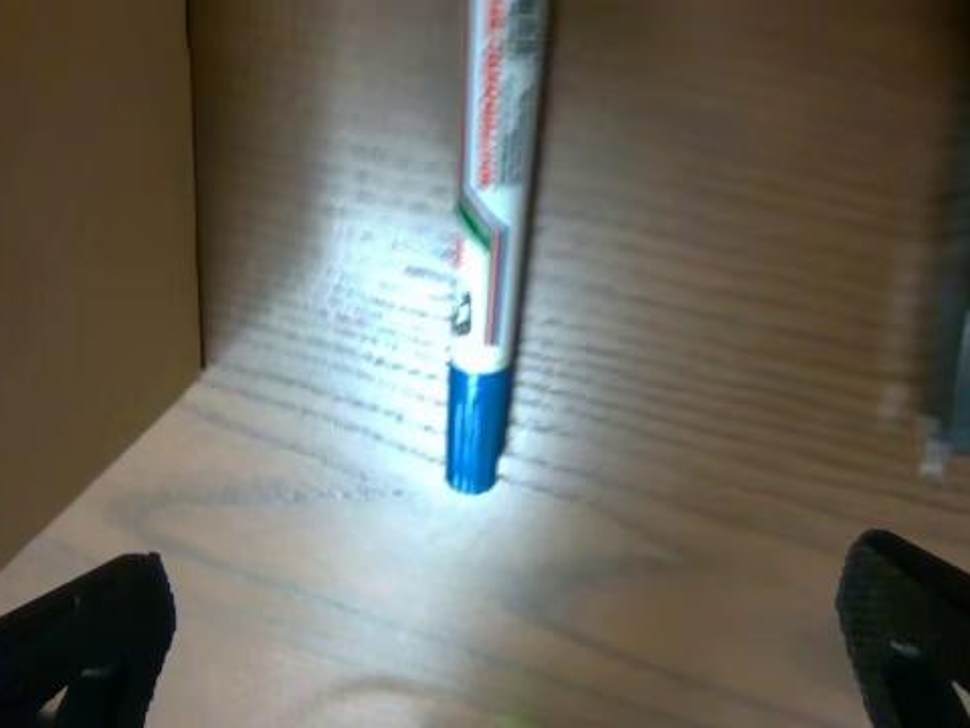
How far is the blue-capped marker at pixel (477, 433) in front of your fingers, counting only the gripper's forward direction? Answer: Approx. 6.7 centimeters.
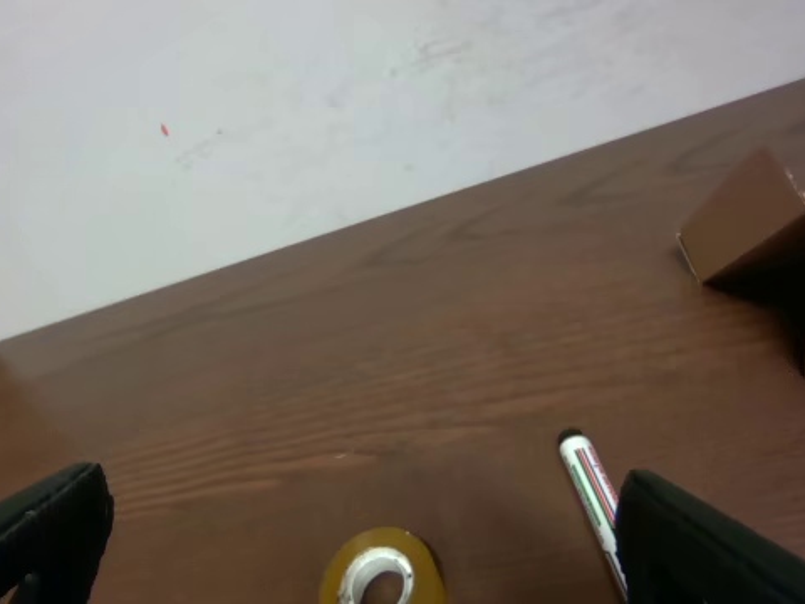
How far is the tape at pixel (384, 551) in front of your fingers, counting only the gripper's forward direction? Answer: Approx. 10.5 centimeters.
